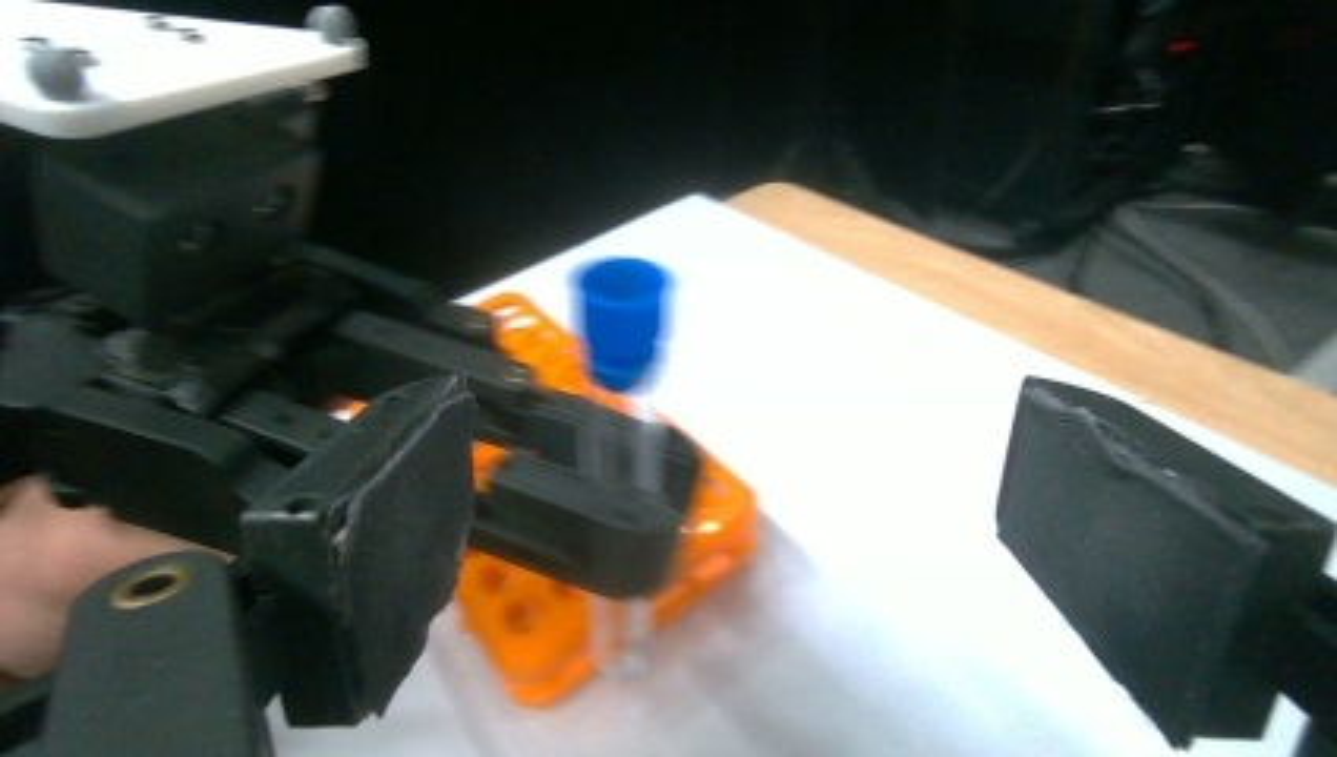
How long is the blue cap from one end to the other? (Unit: centimetres)
2.2 centimetres
Give me the width of the blue cap, please. (Unit: centimetres)
1.4 centimetres
depth from camera for the blue cap
(Unit: centimetres)
11.7 centimetres
